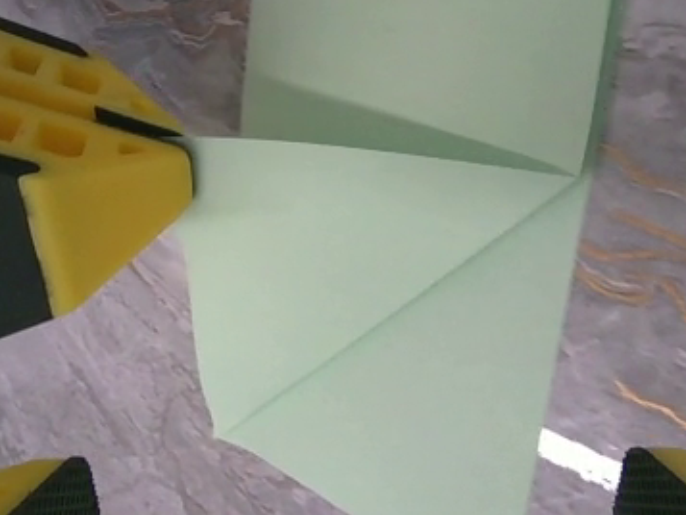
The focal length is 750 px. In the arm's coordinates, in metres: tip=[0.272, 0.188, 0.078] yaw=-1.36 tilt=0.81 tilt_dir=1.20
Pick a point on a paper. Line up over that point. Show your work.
Paper: pixel (381, 231)
Spot straight below the gripper: (584, 378)
Gap right in the image ≈ -0.047 m
Gap up in the image ≈ 0.028 m
Image right, in the arm's axes = (cos(yaw), sin(yaw)) = (cos(-1.36), sin(-1.36)) = (0.209, -0.978)
Image up, in the arm's axes = (-sin(yaw), cos(yaw)) = (0.978, 0.209)
Move = gap right * image right + gap up * image up = -0.047 * (0.209, -0.978) + 0.028 * (0.978, 0.209) = (0.018, 0.052) m
Goal = tip + move = (0.272, 0.188) + (0.018, 0.052) = (0.290, 0.240) m
Length of the move = sqrt(0.018^2 + 0.052^2) = 0.055 m
Already lined up (within 0.02 m)? 0.055 >= 0.02, so no
